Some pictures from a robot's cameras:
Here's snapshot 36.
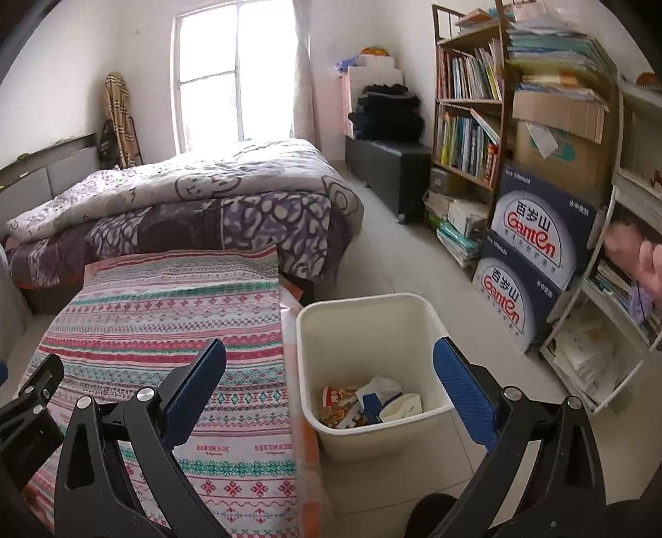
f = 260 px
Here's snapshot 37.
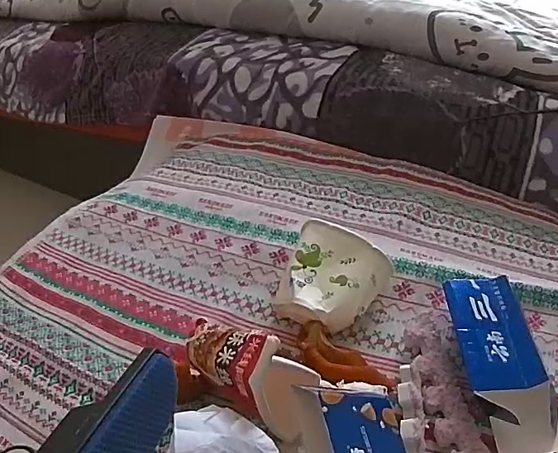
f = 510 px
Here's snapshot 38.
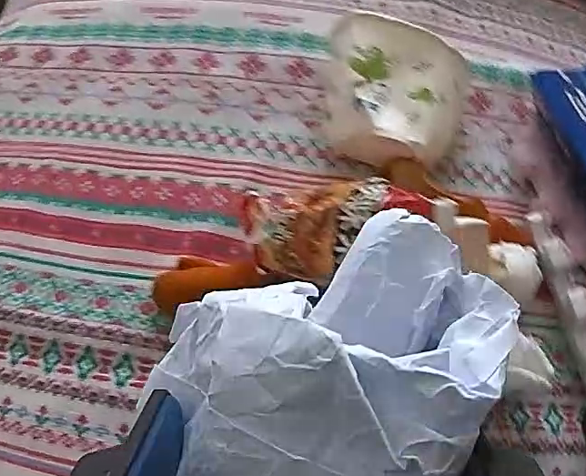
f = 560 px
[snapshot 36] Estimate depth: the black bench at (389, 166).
126.6cm.
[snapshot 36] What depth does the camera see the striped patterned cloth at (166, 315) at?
I'd estimate 38.1cm.
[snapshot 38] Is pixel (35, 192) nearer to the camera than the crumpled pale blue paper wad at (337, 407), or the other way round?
I'd say the crumpled pale blue paper wad at (337, 407).
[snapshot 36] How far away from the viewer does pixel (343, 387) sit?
It's roughly 52.1cm from the lens.
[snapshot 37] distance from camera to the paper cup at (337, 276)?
Close to 38.8cm.
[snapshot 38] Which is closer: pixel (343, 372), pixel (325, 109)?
Pixel (343, 372) is nearer.
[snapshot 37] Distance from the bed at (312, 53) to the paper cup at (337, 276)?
Around 40.8cm.
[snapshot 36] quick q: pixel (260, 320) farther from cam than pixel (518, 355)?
No
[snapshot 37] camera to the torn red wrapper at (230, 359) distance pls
29.0cm or so.
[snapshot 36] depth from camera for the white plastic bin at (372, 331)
Roughly 45.0cm.
